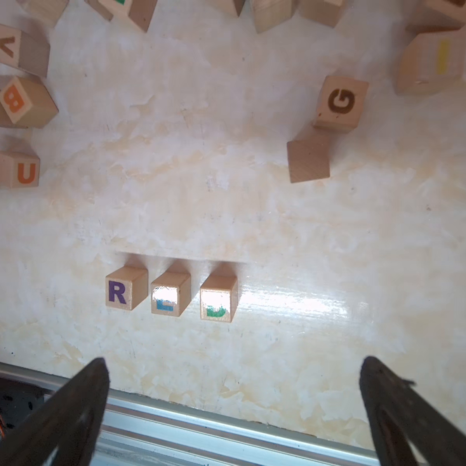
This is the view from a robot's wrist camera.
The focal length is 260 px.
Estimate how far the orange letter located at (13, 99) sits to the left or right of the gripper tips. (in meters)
0.202 m to the left, approximately.

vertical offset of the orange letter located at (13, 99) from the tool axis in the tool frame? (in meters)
Move the gripper 0.078 m up.

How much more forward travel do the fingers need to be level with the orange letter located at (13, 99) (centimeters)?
19.9 cm or so.

